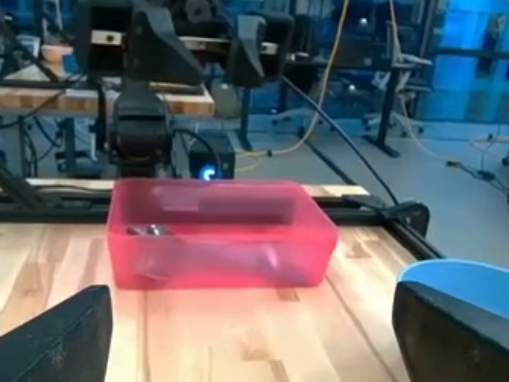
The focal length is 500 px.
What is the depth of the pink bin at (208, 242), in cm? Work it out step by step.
True span ≈ 24.3 cm
Opposite edges: (108, 234), (336, 234)
Apparent span = 336 - 108 = 228 px
Distance from the camera = focal length × true span / apparent span = 500 × 24.3 / 228 = 53.3 cm
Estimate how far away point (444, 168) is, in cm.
414.7
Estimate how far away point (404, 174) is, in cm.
394.0
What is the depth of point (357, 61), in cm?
415.4
